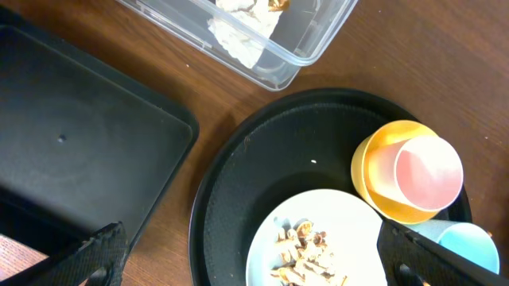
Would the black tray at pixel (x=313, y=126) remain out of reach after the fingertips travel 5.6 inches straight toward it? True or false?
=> true
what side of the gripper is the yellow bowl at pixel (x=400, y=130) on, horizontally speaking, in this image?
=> right
